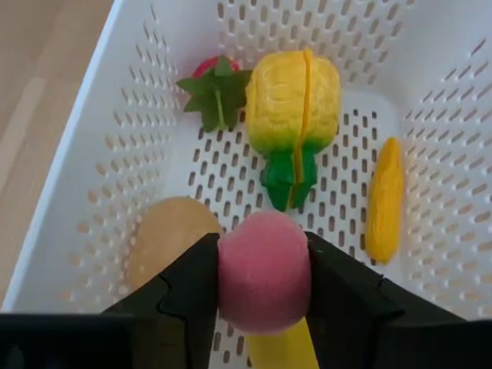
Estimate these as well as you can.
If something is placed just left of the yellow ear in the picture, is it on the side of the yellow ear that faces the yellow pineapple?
yes
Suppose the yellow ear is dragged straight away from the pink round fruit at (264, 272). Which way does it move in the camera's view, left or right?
right
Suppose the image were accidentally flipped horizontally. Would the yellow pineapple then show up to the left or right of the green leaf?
left
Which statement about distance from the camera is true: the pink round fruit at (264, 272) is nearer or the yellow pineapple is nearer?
the pink round fruit is nearer
